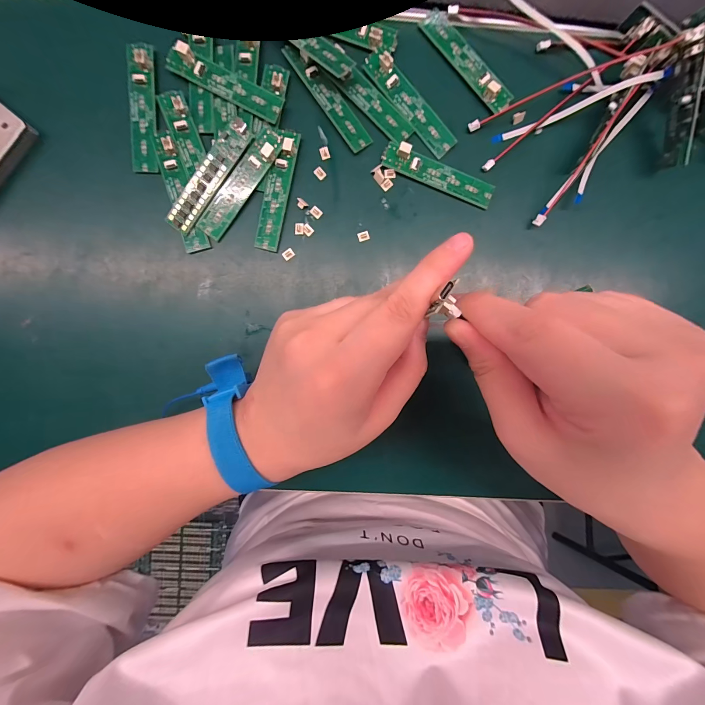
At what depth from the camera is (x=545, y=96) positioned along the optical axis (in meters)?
0.214

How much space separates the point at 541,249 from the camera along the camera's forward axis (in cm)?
22.4

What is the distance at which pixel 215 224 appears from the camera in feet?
0.700

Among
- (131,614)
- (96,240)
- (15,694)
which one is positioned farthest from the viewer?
(96,240)

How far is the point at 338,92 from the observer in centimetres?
21.0

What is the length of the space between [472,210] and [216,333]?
211 millimetres

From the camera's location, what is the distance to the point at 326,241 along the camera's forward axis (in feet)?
0.719

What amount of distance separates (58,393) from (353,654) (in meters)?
0.256

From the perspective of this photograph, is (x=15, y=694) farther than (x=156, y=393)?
No

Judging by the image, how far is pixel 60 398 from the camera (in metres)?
0.219

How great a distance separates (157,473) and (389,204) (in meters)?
0.245

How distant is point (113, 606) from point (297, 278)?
0.788 ft

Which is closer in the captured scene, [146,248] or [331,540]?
[331,540]

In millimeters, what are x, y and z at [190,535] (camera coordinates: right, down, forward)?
(-317, 357, 579)

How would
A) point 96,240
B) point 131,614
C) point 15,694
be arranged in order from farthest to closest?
1. point 96,240
2. point 131,614
3. point 15,694

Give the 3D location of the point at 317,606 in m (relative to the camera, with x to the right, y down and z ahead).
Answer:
(-0.018, 0.129, 0.151)

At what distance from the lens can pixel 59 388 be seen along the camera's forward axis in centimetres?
21.7

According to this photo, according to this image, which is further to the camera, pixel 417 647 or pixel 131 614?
pixel 131 614

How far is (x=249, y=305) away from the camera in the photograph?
22.1 centimetres

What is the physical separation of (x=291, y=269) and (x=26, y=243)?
18.8cm

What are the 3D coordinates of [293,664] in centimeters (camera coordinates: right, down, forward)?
(-2.8, 14.6, 13.9)

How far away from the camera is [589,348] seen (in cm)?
9.5

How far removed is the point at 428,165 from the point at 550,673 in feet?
0.992
